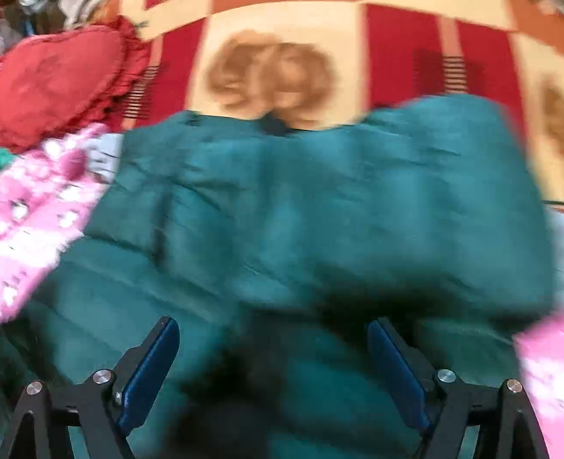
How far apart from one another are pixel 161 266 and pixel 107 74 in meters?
0.521

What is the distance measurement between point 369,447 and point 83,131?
0.619 m

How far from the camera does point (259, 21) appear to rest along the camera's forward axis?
1.117 feet

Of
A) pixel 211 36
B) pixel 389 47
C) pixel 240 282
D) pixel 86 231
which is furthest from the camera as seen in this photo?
pixel 211 36

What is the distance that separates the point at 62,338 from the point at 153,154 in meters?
0.239

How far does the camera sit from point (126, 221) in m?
0.219

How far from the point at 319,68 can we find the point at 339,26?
8.5 centimetres

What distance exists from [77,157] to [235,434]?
1.772 ft

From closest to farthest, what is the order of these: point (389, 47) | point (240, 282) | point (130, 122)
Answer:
point (240, 282), point (389, 47), point (130, 122)

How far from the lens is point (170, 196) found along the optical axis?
0.243 m

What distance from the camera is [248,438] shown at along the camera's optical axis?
0.099 meters

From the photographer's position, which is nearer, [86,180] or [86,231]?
[86,231]

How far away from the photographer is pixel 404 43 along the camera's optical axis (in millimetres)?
292

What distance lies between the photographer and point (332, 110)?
342 millimetres

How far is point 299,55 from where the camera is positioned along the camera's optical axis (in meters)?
0.338

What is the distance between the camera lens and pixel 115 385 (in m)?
0.057

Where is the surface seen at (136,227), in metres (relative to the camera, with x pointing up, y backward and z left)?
(0.003, -0.213, 0.128)

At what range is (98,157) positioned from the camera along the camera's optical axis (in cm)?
37.1

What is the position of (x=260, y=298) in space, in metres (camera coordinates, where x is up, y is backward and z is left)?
(-0.043, -0.162, 0.013)

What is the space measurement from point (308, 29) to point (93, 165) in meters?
0.422

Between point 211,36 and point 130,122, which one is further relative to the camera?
point 130,122

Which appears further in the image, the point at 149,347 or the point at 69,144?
the point at 69,144

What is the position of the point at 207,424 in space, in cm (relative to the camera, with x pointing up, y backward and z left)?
(-9.6, -10.3, 3.6)
